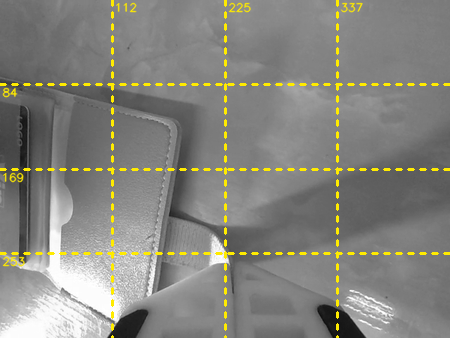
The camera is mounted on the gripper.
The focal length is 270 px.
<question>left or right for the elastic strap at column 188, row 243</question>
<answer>Left, I think.</answer>
